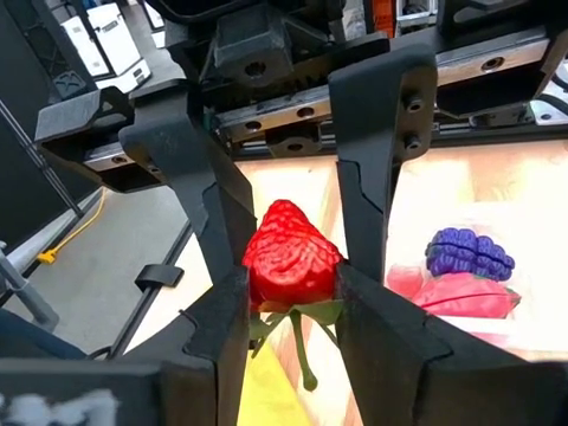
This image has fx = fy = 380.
depth of the point at (4, 221) relative to the point at (116, 168), how much more
Measure in mm. Format: JSON
Answer: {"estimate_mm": 1772}
camera to the point at (463, 322) longer than camera to the point at (99, 214)? Format: JSON
Answer: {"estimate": false}
For this image, determine the depth of the point at (58, 288). Measure in mm. Format: JSON
Answer: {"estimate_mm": 1733}
I want to know how far the point at (412, 83) is from the camera. Measure in mm. Format: JSON
Answer: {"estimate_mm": 118}
please estimate depth for the point at (290, 227)
Measure in mm. Format: JSON
Answer: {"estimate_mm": 116}
